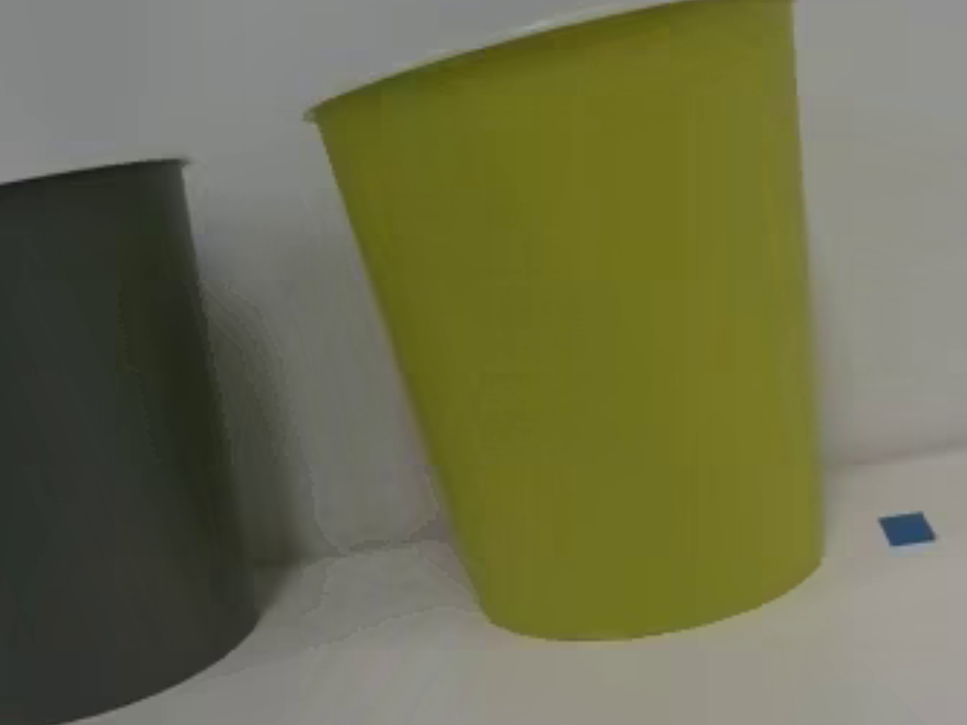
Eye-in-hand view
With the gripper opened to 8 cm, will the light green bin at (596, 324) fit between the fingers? No
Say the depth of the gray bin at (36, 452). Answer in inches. I'd estimate 18.6 in.
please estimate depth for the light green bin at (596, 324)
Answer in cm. It's roughly 42.1 cm from the lens.
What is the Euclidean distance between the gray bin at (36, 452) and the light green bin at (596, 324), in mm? approx 236 mm
